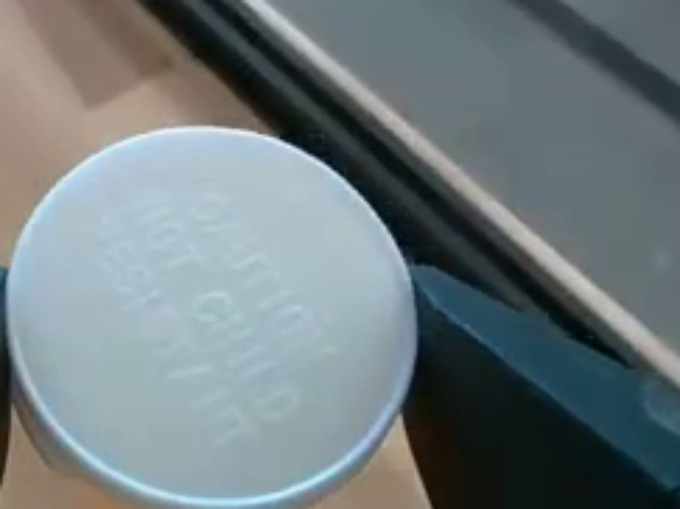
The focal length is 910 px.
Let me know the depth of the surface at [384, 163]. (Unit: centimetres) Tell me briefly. The camera is separated from the surface at [384, 163] by 31.4 centimetres.
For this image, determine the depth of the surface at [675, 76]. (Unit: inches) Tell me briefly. In this image, the depth of the surface at [675, 76] is roughly 63.1 inches.
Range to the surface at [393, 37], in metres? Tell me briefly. In this image, the depth of the surface at [393, 37] is roughly 1.533 metres.
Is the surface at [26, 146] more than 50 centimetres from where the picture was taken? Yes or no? No.
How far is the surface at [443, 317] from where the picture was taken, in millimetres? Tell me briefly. The camera sees the surface at [443, 317] at a depth of 99 millimetres.
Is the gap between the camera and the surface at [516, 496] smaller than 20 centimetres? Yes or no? Yes.
